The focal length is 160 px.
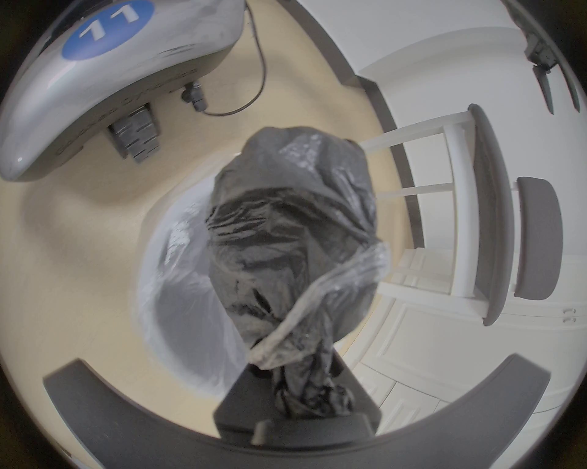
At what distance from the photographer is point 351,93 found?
1.997ft

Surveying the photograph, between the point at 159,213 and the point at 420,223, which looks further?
the point at 420,223

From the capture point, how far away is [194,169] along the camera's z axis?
27.6cm

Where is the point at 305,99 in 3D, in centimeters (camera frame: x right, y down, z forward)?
(3.8, -46.4, 44.2)

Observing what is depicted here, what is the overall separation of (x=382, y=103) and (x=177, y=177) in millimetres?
1059

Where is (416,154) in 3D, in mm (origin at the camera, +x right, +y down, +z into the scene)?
(720, -473, 730)

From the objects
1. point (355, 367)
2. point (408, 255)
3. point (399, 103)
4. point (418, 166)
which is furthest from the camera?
point (408, 255)

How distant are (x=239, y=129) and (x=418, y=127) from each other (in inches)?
15.62

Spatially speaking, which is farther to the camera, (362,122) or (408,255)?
(408,255)

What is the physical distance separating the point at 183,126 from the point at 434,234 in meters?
1.419

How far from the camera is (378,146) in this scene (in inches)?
12.84

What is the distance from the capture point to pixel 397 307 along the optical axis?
0.654 m

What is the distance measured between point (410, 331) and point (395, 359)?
13.7cm

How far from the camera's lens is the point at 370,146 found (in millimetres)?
337

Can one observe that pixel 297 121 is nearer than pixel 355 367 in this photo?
Yes

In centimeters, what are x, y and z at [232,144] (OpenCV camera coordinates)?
(-14.2, -20.6, 31.8)

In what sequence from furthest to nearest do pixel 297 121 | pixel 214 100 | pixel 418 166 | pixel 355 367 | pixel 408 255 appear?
1. pixel 408 255
2. pixel 418 166
3. pixel 355 367
4. pixel 297 121
5. pixel 214 100

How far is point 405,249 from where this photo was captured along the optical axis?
941 mm

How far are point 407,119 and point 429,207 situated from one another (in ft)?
1.884

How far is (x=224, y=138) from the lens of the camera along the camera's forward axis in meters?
0.306

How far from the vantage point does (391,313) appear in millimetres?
643

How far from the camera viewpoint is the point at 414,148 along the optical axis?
716 millimetres

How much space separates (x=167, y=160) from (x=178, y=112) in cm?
11.8
